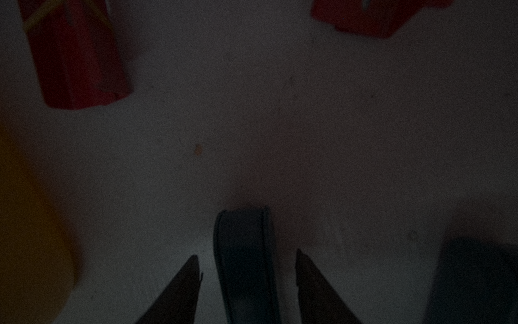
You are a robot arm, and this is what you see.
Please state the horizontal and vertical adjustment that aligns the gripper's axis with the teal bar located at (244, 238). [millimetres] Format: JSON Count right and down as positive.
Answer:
{"right_mm": -4, "down_mm": -23}
